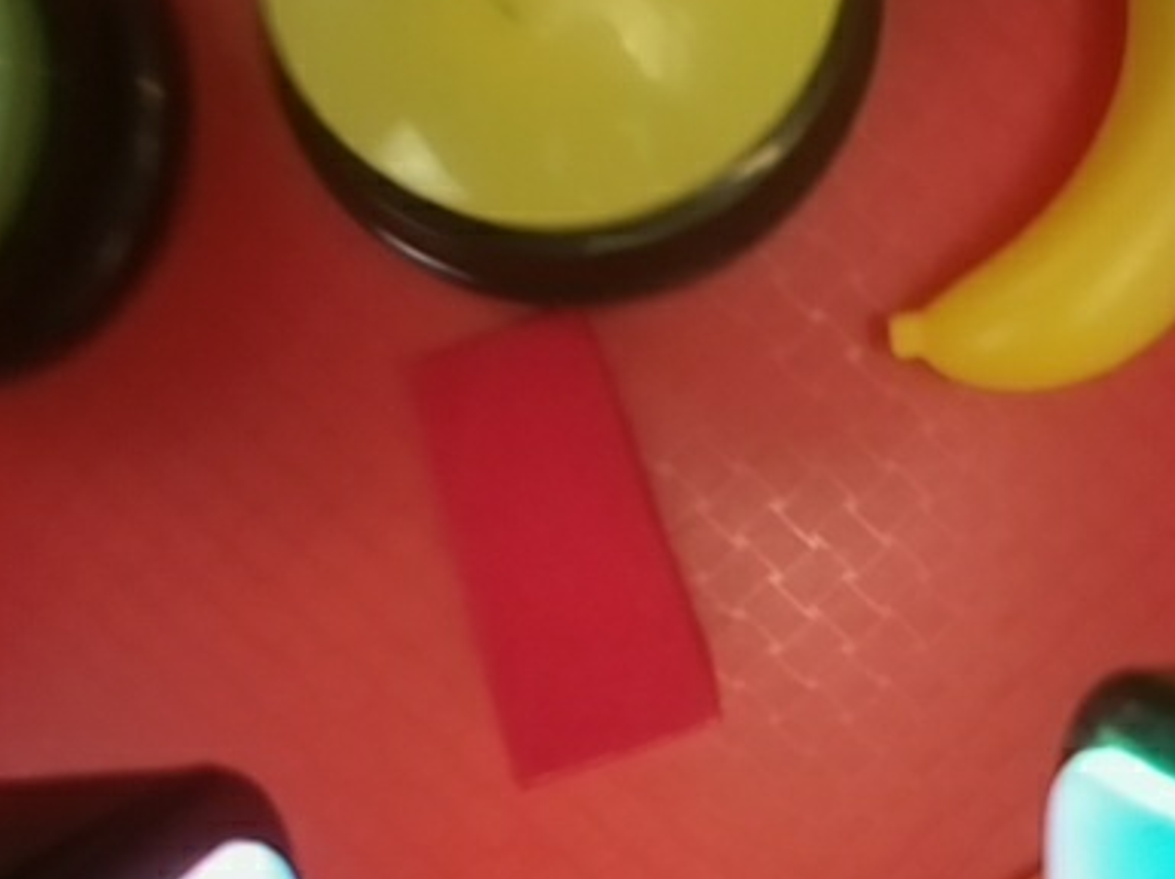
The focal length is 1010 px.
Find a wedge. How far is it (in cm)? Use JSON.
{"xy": [566, 541], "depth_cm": 14.9}
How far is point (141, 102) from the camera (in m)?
0.14
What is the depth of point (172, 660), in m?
0.16
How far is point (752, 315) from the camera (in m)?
0.16
